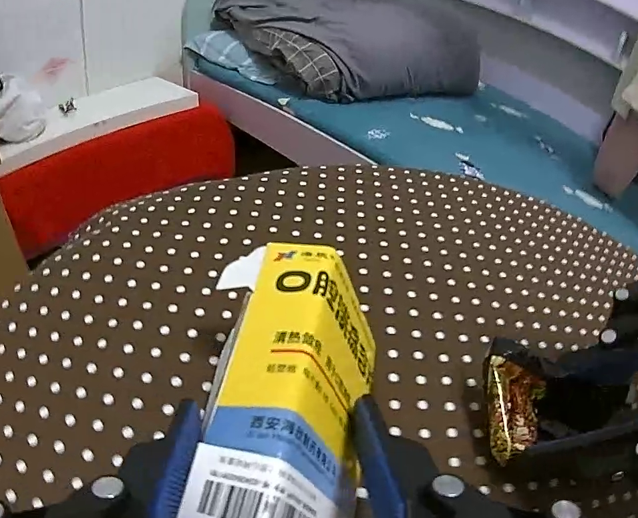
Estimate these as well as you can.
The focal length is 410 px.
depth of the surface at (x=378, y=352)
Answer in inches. 6.6 inches
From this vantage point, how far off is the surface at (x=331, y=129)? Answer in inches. 40.8 inches
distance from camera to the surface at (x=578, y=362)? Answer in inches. 5.3 inches
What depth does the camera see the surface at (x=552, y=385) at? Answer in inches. 5.2 inches
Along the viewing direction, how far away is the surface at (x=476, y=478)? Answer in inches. 5.1 inches
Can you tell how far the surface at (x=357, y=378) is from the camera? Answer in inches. 5.0 inches
